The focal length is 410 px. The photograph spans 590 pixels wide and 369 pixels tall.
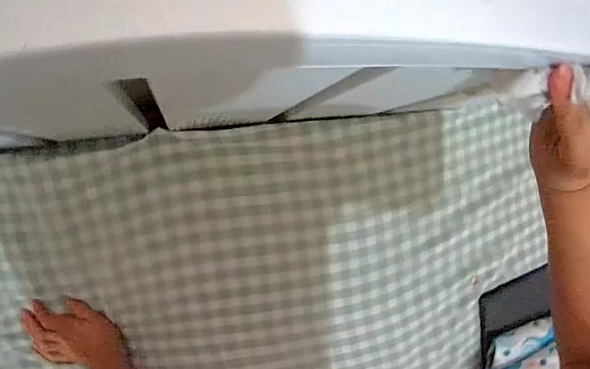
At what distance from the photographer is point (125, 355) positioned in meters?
0.50

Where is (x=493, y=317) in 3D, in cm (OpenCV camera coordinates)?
(33.6, 23.8, 61.2)

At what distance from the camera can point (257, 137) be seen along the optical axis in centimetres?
48.9

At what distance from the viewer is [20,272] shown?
442 mm

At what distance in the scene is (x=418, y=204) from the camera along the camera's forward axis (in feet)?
1.86

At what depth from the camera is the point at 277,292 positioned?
1.719 feet

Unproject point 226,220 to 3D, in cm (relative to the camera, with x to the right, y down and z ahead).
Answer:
(-8.7, 4.6, 50.6)

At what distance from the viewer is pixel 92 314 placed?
48.7 cm

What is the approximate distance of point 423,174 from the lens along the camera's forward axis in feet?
1.83

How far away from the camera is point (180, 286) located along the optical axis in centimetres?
50.0

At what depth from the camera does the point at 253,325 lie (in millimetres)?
521

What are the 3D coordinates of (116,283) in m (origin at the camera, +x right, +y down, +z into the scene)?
(-0.236, 0.133, 0.486)
